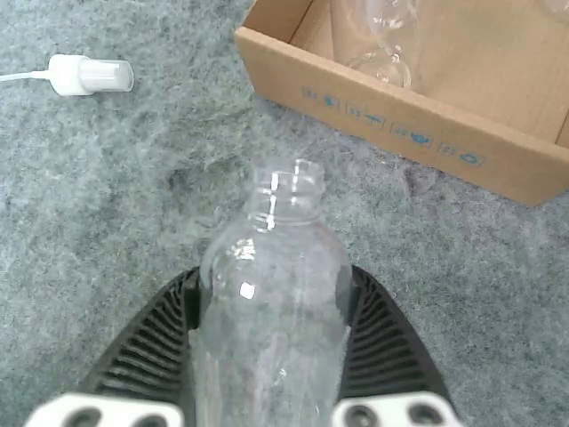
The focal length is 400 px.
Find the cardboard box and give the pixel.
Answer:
[399, 124]

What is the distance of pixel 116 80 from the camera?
252 mm

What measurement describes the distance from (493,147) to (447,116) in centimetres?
2.4

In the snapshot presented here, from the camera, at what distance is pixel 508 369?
0.19 metres

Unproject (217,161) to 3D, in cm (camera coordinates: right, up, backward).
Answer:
(-4.4, 3.1, -23.4)

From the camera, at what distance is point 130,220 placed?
23.8cm

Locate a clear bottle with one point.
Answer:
(272, 257)

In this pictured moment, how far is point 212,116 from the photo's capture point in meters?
0.24

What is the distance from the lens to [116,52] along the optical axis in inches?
10.38

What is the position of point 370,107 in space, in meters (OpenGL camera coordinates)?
(0.037, 0.052, -0.194)

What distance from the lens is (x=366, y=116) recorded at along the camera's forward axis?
0.20 meters

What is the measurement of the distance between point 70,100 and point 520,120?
275 millimetres

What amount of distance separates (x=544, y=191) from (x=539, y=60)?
0.09m

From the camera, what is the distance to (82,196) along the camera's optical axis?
246 mm

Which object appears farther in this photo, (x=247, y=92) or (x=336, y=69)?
(x=247, y=92)

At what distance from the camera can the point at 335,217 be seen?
0.721ft

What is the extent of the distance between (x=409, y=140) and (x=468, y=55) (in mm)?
75
